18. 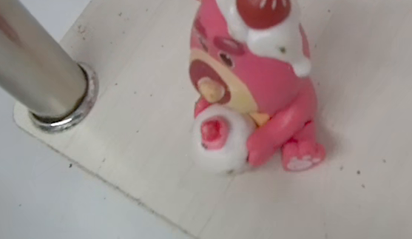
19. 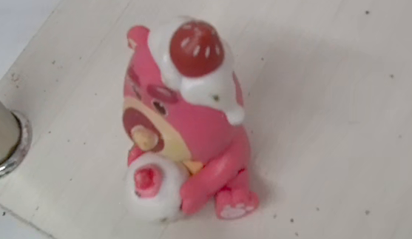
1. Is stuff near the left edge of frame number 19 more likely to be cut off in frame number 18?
no
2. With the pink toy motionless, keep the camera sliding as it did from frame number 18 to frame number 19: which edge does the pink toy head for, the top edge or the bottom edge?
the bottom edge
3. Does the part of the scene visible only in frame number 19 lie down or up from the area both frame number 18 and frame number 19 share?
up
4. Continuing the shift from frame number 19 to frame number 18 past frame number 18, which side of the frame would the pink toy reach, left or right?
right
